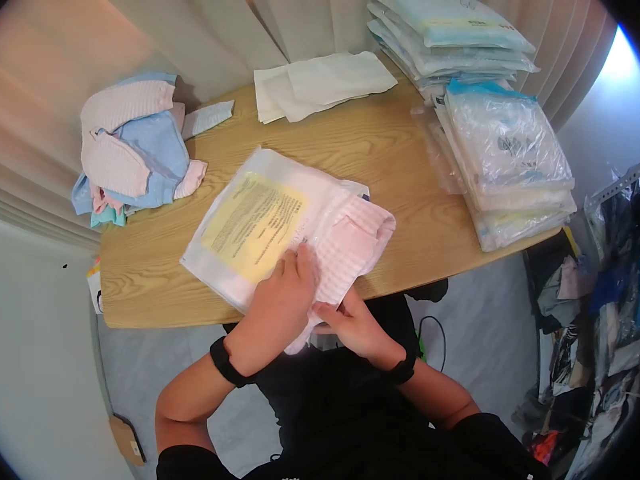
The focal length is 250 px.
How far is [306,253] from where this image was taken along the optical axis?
1.180 ft

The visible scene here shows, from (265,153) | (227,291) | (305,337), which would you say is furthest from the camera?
(265,153)

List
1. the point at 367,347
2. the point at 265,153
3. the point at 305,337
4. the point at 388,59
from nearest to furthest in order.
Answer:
the point at 367,347 → the point at 305,337 → the point at 265,153 → the point at 388,59

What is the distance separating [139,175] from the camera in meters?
0.415

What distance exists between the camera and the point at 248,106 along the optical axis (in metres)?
0.532

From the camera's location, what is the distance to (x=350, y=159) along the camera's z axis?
1.464 ft

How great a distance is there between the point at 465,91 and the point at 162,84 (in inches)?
27.59

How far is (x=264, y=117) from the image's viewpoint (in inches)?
18.93

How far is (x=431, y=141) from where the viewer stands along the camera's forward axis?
414mm

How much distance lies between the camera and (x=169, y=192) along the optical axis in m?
0.475

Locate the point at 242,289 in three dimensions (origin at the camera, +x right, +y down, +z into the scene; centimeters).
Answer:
(-12.9, 8.3, 39.3)

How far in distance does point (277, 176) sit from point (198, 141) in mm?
287

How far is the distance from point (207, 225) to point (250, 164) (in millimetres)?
145

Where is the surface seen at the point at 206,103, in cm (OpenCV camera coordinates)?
(-34.0, -41.3, 59.8)

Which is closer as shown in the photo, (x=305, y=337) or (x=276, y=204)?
(x=305, y=337)

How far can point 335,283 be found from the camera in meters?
0.342

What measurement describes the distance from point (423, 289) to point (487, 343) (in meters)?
0.745

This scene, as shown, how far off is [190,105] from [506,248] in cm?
86.7

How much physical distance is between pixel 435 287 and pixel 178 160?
0.670m

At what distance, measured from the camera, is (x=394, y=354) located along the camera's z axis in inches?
11.53

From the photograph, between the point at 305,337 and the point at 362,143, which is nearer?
the point at 305,337

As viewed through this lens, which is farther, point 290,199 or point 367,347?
point 290,199

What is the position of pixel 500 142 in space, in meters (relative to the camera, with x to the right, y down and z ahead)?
(0.372, -0.191, 0.368)
